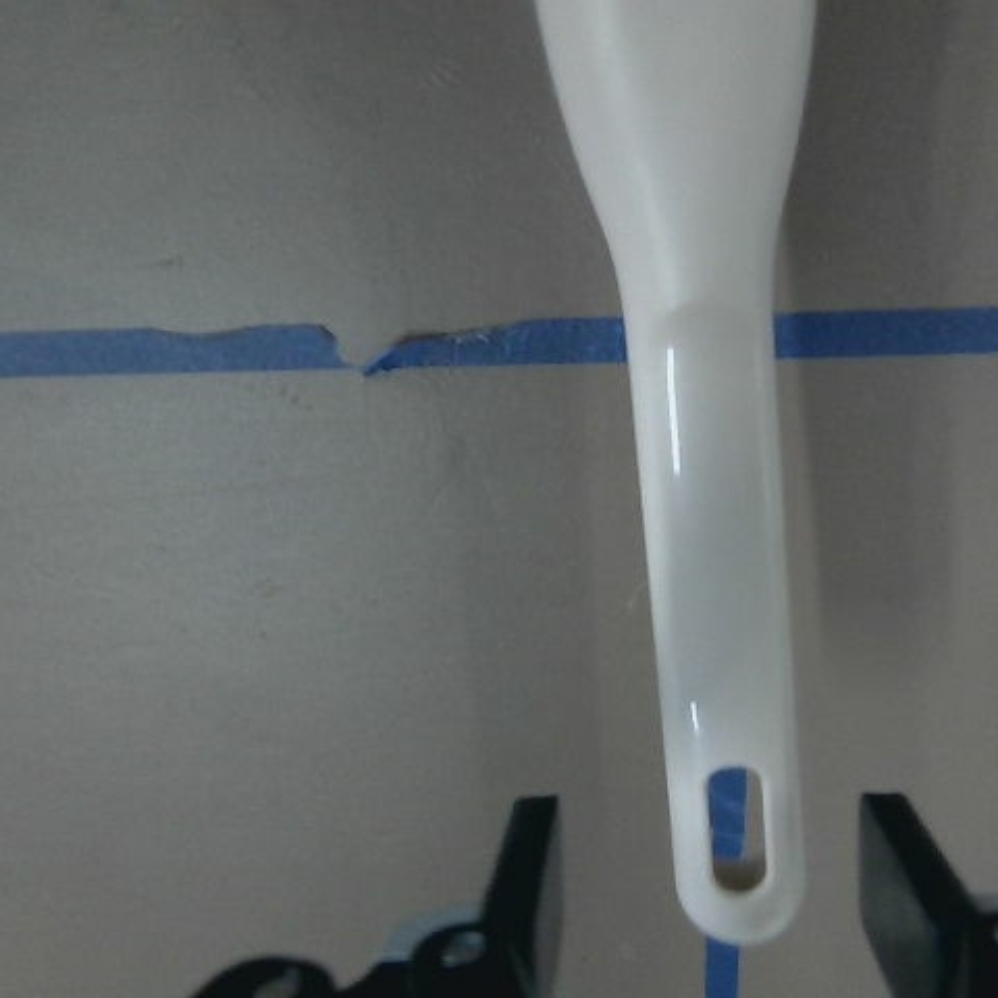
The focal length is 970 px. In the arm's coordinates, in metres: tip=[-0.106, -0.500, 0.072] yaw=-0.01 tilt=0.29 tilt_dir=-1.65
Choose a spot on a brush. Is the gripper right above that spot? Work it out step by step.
Brush: pixel (720, 562)
Where the gripper would land: (708, 849)
Offset right in the picture ≈ 0.003 m
Offset up in the picture ≈ 0.048 m
Picture right, in the arm's axes = (cos(yaw), sin(yaw)) = (cos(-0.01), sin(-0.01)) = (1.000, -0.010)
Picture up, in the arm's axes = (-sin(yaw), cos(yaw)) = (0.010, 1.000)
Move = offset right · picture right + offset up · picture up = 0.003 · (1.000, -0.010) + 0.048 · (0.010, 1.000) = (0.003, 0.048) m
Target = tip + move = (-0.106, -0.500) + (0.003, 0.048) = (-0.103, -0.452) m
Distance to move = √(0.003² + 0.048²) = 0.048 m
Lined up (within 0.02 m)? 0.048 ≥ 0.02, so no
